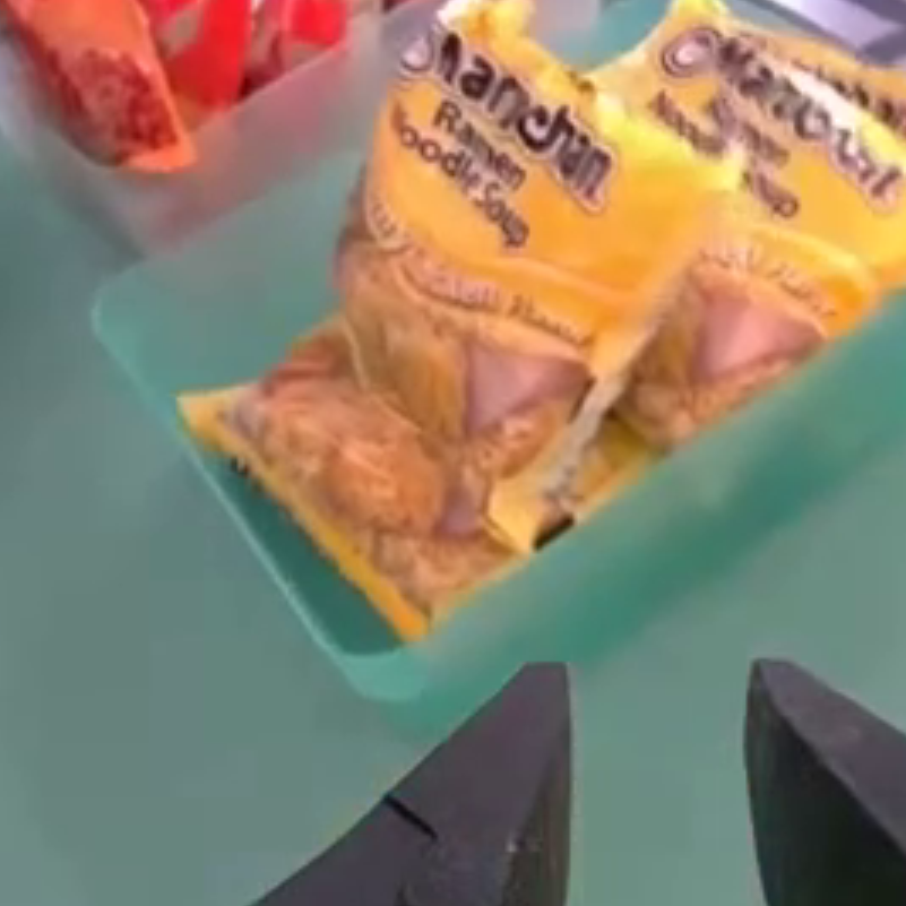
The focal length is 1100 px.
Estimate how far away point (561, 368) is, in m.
0.28
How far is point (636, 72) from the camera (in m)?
0.35
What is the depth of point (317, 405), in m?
0.35
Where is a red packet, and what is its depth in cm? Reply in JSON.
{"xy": [103, 49], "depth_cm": 37.1}
